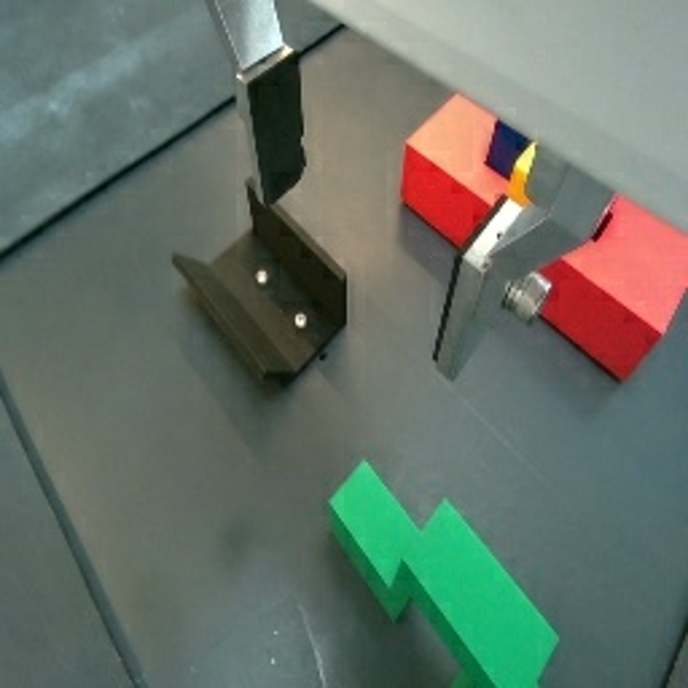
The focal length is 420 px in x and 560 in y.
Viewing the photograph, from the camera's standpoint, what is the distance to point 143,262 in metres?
0.392

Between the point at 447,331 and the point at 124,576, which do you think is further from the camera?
the point at 124,576

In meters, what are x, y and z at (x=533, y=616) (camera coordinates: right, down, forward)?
(0.083, 0.086, 0.175)

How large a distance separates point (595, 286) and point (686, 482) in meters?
0.123

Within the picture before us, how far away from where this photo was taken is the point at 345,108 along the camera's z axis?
19.34 inches

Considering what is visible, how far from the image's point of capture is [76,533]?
28.8 centimetres

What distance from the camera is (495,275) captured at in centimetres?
10.7

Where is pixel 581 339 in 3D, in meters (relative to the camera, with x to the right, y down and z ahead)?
(0.201, -0.002, 0.341)

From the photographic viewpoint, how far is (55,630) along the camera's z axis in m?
0.240

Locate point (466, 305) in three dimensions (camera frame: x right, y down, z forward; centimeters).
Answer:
(3.5, -0.8, 11.4)

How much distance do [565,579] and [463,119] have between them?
0.302 m

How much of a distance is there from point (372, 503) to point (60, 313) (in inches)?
11.97

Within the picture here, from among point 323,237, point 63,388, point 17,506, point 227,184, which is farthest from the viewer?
point 227,184

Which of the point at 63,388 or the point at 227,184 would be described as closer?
the point at 63,388

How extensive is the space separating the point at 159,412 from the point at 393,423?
18.2 centimetres

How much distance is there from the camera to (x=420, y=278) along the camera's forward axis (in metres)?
0.382

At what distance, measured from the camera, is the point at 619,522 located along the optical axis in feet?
0.948

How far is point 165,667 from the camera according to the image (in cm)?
25.4

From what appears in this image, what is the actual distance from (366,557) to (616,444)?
0.210 m

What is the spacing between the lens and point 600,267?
31.7 centimetres

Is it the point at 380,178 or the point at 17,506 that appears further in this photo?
the point at 380,178

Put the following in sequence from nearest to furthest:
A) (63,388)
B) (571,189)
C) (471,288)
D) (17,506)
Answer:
(571,189) → (471,288) → (17,506) → (63,388)

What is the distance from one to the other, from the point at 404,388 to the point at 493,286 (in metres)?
0.229
